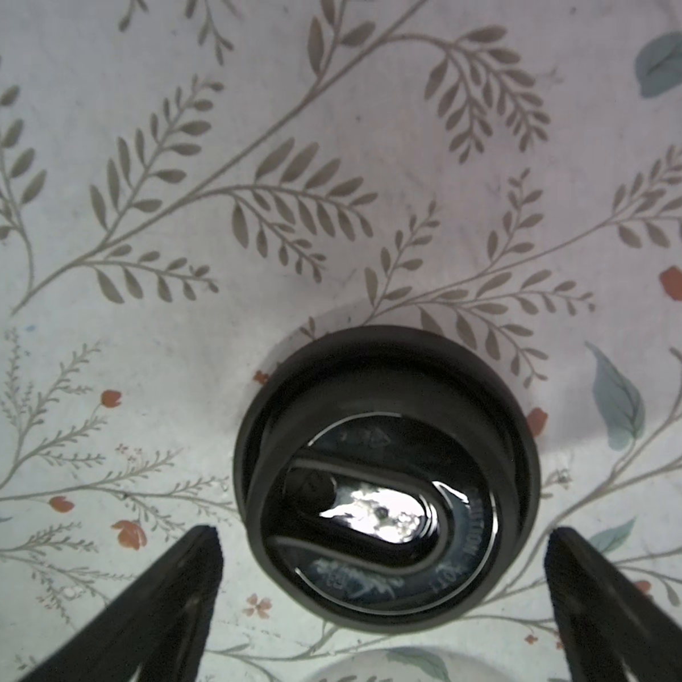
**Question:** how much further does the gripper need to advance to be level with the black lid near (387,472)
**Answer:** About 0.5 in.

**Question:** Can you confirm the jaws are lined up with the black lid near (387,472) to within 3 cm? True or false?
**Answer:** True.

